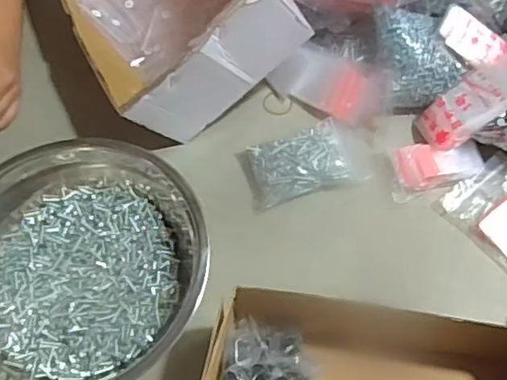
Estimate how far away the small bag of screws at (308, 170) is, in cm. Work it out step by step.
Opposite edges: (251, 181), (367, 146)
True size ≈ 13.1 cm
Apparent size = √((367 - 251)² + (181 - 146)²) = 121 px
Focal length ≈ 570 px
Distance = focal length · true size / apparent size = 570 · 13.1 / 121 = 61.7 cm
